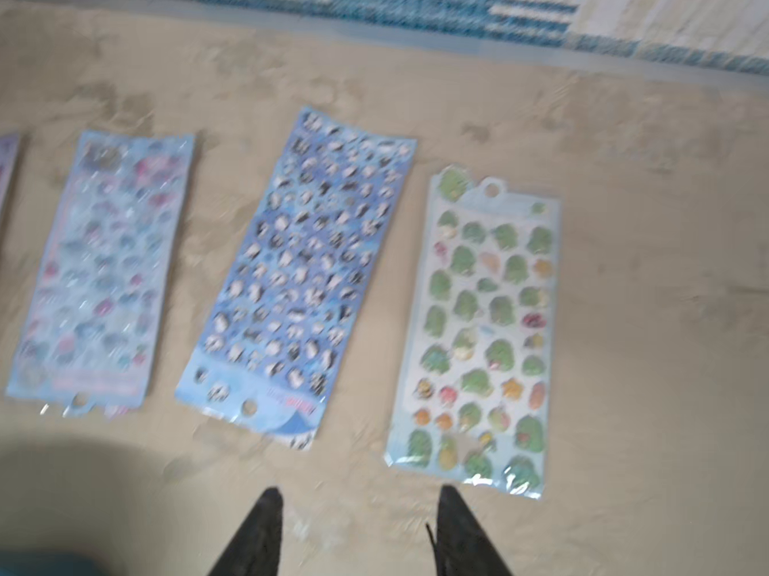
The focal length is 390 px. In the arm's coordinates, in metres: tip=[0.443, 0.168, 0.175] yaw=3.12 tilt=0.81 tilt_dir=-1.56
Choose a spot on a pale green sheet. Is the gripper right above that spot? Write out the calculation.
Pale green sheet: pixel (479, 325)
Where the gripper would land: (369, 474)
Gap right in the image ≈ 0.075 m
Gap up in the image ≈ 0.088 m
Image right, in the arm's axes = (cos(yaw), sin(yaw)) = (cos(3.12), sin(3.12)) = (-1.000, 0.022)
Image up, in the arm's axes = (-sin(yaw), cos(yaw)) = (-0.022, -1.000)
Move = gap right × image right + gap up × image up = 0.075 × (-1.000, 0.022) + 0.088 × (-0.022, -1.000) = (-0.077, -0.086) m
New position = tip + move = (0.443, 0.168) + (-0.077, -0.086) = (0.366, 0.082) m
Distance to move = √((-0.077)² + (-0.086)²) = 0.115 m
Lined up (within 0.02 m)? 0.115 ≥ 0.02, so no
